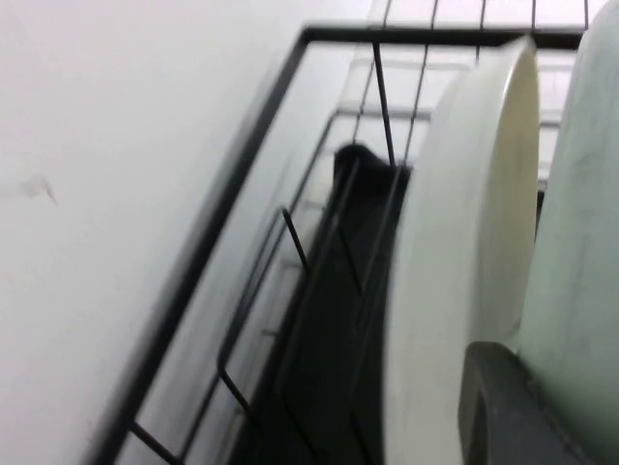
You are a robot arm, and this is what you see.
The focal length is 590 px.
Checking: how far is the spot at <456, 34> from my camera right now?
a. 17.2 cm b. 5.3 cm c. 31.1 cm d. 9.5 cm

c

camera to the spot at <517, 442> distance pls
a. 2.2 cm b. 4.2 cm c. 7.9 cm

c

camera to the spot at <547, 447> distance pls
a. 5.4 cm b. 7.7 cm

b

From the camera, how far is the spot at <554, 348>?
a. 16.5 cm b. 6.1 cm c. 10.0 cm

c

